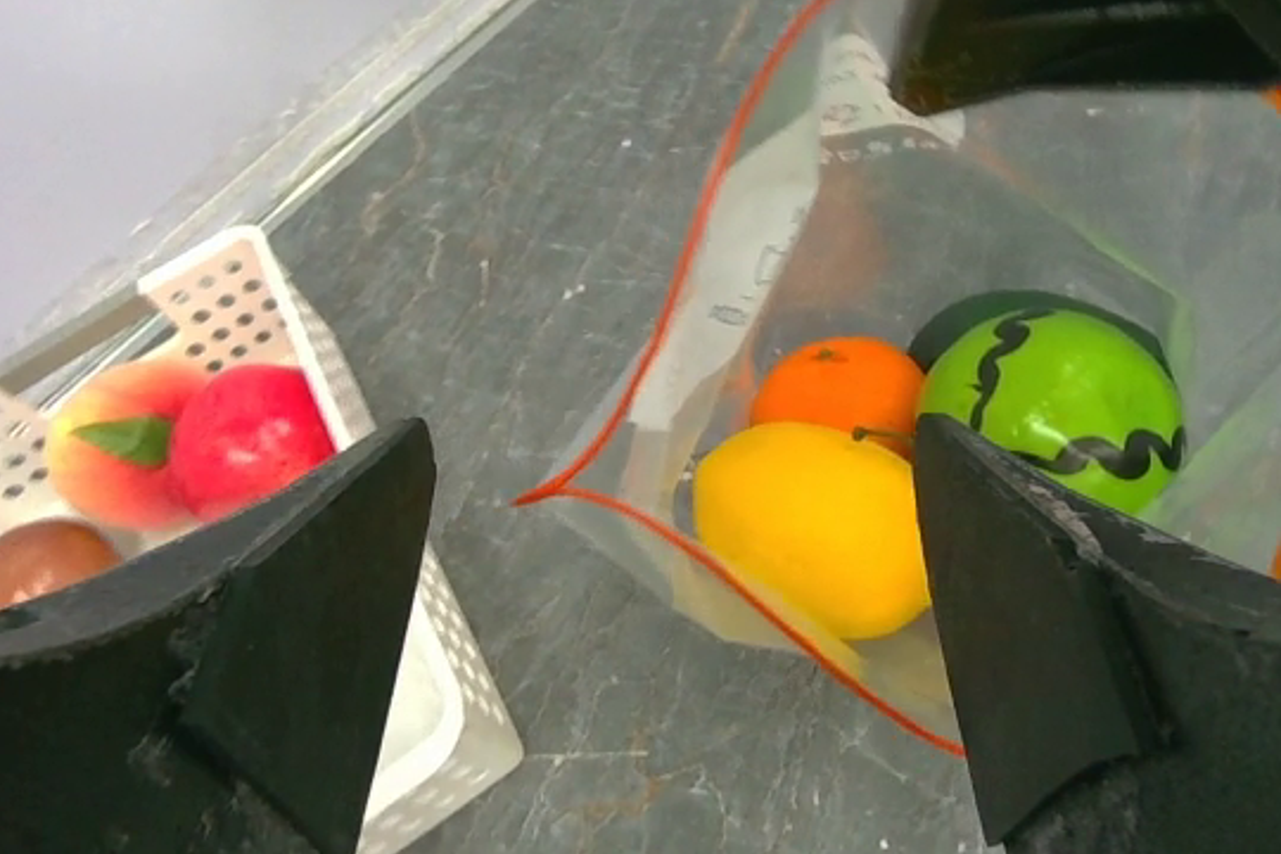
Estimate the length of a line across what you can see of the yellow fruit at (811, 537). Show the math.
Real size ~ 5.2 cm
Opposite edges: (778, 589), (872, 444)
Size in the image = sqrt((872 - 778)**2 + (589 - 444)**2) = 173 px
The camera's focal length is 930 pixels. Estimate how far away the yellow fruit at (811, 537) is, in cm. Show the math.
Depth = focal length * real size / size in the image = 930 * 5.2 / 173 = 28.0 cm
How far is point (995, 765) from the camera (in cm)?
10.9
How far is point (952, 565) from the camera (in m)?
0.125
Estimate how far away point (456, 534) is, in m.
0.426
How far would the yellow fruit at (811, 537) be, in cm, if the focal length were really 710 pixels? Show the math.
Depth = focal length * real size / size in the image = 710 * 5.2 / 173 = 21.3 cm
